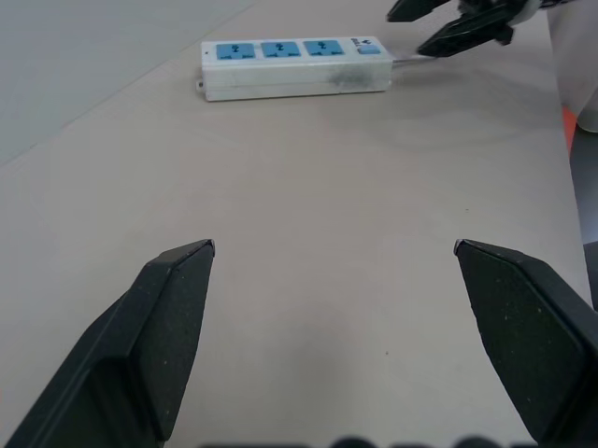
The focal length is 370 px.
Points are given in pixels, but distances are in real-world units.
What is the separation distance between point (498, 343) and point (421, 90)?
328 mm

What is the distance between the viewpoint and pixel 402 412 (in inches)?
6.34

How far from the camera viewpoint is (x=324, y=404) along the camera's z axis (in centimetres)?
16.1

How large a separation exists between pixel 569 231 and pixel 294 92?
24.3 cm

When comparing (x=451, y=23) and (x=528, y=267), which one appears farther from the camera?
(x=451, y=23)

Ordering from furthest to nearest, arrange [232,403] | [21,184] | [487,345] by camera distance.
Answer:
[21,184], [232,403], [487,345]

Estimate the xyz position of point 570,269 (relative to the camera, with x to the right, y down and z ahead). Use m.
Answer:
(0.164, 0.027, 0.221)

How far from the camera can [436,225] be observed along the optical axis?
24.0 cm

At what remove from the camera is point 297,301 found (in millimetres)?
195

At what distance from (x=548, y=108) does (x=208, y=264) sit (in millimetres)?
380

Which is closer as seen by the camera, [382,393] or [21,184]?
[382,393]

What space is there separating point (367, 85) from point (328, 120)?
6.4cm

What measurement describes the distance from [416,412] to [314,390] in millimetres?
45

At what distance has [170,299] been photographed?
0.236 ft

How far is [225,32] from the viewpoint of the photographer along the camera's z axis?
0.43 m

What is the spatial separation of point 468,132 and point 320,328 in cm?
22.8

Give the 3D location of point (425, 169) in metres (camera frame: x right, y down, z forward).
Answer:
(0.095, -0.042, 0.278)

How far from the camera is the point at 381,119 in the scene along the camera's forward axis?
1.057 feet

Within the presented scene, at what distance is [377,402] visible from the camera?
16.3cm

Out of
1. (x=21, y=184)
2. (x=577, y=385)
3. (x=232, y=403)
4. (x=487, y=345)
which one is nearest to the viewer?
(x=577, y=385)

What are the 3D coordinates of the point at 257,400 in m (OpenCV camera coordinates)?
(-0.018, 0.076, 0.160)

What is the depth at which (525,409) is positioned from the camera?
0.07 metres

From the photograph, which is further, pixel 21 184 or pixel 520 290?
pixel 21 184
